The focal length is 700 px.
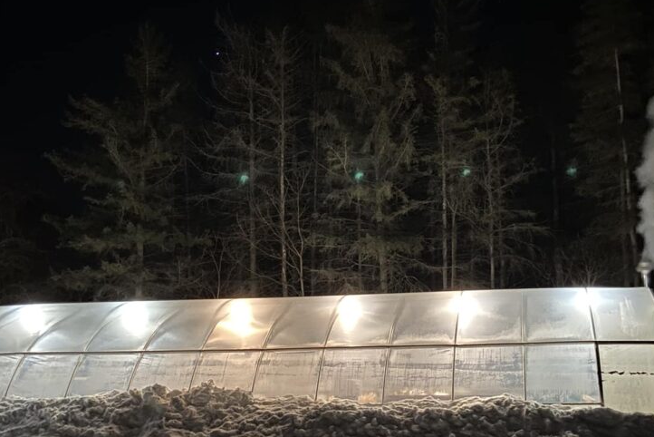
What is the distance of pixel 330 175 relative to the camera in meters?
22.6

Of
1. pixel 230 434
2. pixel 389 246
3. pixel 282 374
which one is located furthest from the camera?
pixel 389 246

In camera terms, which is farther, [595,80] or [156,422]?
[595,80]

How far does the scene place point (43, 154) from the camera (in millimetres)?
24151

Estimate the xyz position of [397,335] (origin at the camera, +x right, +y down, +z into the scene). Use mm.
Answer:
(1252, 2076, 12402)

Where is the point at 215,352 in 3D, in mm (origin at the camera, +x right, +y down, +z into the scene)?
(-2077, 2486, 13082)

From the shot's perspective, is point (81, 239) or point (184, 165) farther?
point (184, 165)

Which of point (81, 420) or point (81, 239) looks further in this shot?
point (81, 239)

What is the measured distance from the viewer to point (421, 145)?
23.2 meters

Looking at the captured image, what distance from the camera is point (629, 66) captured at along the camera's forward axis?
21553 mm

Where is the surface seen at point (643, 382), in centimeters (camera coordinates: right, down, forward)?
(497, 257, 1071)

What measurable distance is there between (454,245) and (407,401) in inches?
463

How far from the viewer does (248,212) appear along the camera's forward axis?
1005 inches

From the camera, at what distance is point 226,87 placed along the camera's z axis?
24.0 m

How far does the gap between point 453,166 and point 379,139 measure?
2.53 m

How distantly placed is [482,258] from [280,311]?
34.7 ft

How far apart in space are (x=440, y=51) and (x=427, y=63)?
636mm

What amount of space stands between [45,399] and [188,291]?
42.8 feet

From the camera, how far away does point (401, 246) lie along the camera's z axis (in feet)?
69.7

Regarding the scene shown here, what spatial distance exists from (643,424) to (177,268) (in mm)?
18435

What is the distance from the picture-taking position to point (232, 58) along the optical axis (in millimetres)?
23693

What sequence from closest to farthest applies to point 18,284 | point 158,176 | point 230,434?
1. point 230,434
2. point 158,176
3. point 18,284

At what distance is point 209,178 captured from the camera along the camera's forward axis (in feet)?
83.3
